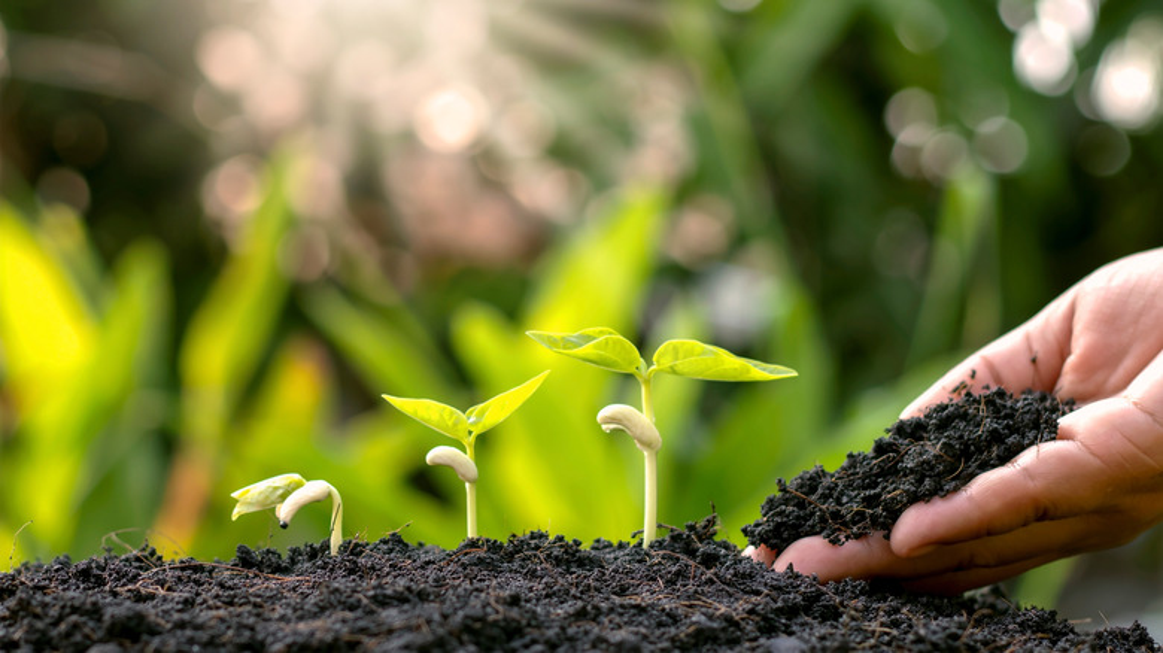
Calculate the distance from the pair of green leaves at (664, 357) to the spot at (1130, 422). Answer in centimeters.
12.9
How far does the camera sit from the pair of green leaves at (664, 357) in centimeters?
30.4
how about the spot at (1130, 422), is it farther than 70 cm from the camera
No
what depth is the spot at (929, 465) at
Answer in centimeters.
31.7
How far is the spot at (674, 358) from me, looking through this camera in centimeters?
30.4
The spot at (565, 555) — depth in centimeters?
31.7
